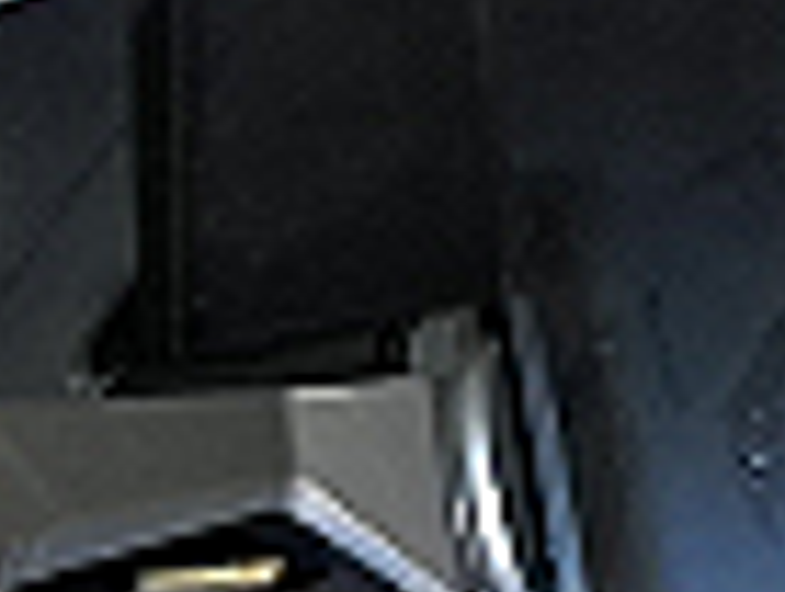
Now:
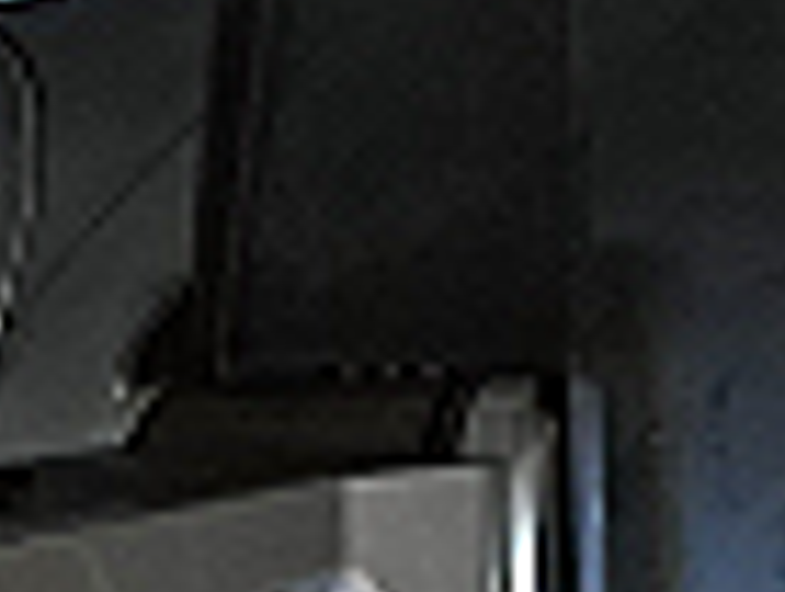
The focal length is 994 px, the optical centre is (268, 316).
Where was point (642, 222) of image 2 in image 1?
[557, 146]
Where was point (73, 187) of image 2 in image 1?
[14, 205]
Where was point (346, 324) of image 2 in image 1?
[294, 295]
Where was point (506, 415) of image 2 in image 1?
[448, 336]
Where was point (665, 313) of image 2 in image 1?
[591, 229]
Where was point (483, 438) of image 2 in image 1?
[427, 358]
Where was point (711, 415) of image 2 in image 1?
[648, 318]
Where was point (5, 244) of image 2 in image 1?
out of view
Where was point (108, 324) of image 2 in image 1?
[62, 331]
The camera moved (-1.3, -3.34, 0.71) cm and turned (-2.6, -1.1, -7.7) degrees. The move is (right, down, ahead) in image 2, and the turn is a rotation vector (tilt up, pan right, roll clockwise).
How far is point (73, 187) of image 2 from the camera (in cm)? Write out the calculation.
Match in image 1: (14, 205)
Lens distortion: small
Corrected for the turn = (14, 205) rotated by (2.6, 1.1, 7.7) degrees = (53, 128)
Shift in y = 128 − 187 = -59 px
Pixels from centre = 128 − 316 = -188 px
Depth = (focal length × move down − pixels from centre × move ahead) ÷ shift = (994 × (-3.34) − (-188) × 0.71) ÷ (-59) = (-3319.96 − (-133.48)) ÷ (-59) = -3186.48 ÷ (-59) = 54.0 cm
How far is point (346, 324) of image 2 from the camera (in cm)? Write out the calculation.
Match in image 1: (294, 295)
Lens distortion: small
Corrected for the turn = (294, 295) rotated by (2.6, 1.1, 7.7) degrees = (319, 255)
Shift in y = 255 − 324 = -69 px
Pixels from centre = 255 − 316 = -61 px
Depth = (focal length × move down − pixels from centre × move ahead) ÷ shift = (994 × (-3.34) − (-61) × 0.71) ÷ (-69) = (-3319.96 − (-43.31)) ÷ (-69) = -3276.65 ÷ (-69) = 47.5 cm
